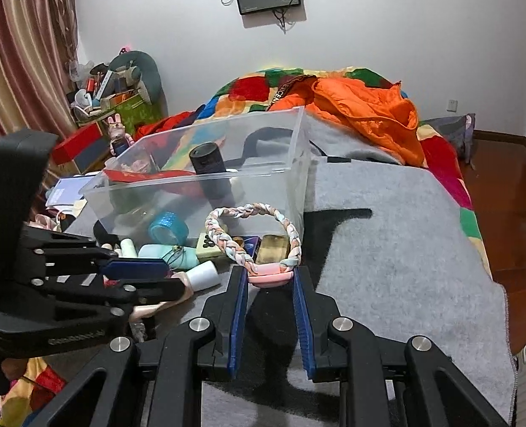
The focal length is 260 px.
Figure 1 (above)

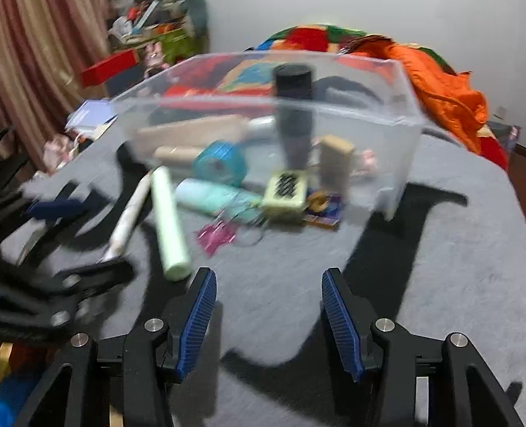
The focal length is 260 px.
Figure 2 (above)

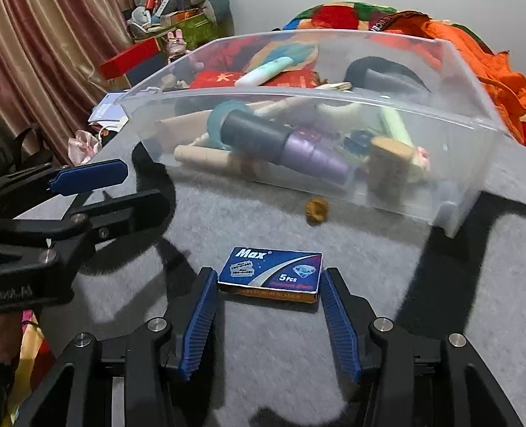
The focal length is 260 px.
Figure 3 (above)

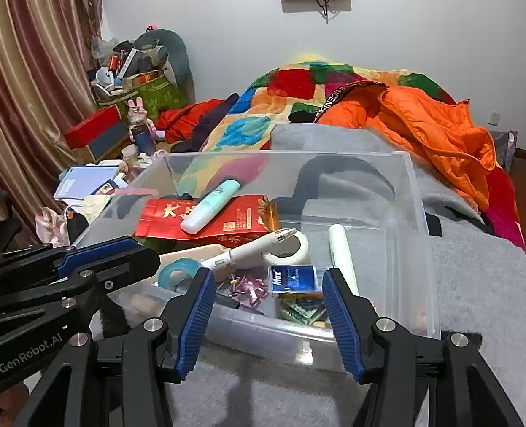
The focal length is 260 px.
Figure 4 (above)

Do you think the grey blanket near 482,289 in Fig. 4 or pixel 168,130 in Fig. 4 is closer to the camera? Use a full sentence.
When the grey blanket near 482,289 in Fig. 4 and pixel 168,130 in Fig. 4 are compared by distance to the camera, the closer is the grey blanket near 482,289 in Fig. 4.
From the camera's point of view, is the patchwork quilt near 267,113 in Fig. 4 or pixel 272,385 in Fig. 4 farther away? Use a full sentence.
Of pixel 272,385 in Fig. 4 and the patchwork quilt near 267,113 in Fig. 4, the more remote from the camera is the patchwork quilt near 267,113 in Fig. 4.
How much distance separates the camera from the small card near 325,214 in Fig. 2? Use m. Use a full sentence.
Looking through the camera, the small card near 325,214 in Fig. 2 is about 0.171 m away.
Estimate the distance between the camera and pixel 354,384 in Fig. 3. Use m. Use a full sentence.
Judging by eye, pixel 354,384 in Fig. 3 is 0.089 m from the camera.
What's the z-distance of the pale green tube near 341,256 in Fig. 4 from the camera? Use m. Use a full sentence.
The pale green tube near 341,256 in Fig. 4 sits 0.195 m from the camera.
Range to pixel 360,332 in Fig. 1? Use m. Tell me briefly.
Pixel 360,332 in Fig. 1 is at a depth of 0.071 m.
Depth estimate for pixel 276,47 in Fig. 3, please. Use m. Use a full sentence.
The estimated depth of pixel 276,47 in Fig. 3 from the camera is 0.235 m.
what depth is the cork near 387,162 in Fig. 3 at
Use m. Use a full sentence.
Relative to the camera, the cork near 387,162 in Fig. 3 sits at a depth of 0.117 m.
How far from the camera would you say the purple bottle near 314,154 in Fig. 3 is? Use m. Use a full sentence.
The distance from the camera to the purple bottle near 314,154 in Fig. 3 is 0.137 m.
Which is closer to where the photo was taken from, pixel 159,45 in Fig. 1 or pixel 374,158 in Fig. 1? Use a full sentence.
The nearer to the camera, of pixel 159,45 in Fig. 1 and pixel 374,158 in Fig. 1, is pixel 374,158 in Fig. 1.
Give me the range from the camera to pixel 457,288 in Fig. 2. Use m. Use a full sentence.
Pixel 457,288 in Fig. 2 appears at a camera distance of 0.126 m.
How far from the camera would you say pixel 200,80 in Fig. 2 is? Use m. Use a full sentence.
Measured from the camera, pixel 200,80 in Fig. 2 is 0.315 m away.
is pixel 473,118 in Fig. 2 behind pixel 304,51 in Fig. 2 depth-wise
no
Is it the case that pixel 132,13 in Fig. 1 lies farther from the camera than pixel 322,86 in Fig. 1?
yes
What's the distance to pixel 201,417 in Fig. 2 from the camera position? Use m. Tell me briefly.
The depth of pixel 201,417 in Fig. 2 is 0.090 m.
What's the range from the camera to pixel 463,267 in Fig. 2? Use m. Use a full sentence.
The distance between the lens and pixel 463,267 in Fig. 2 is 0.133 m.
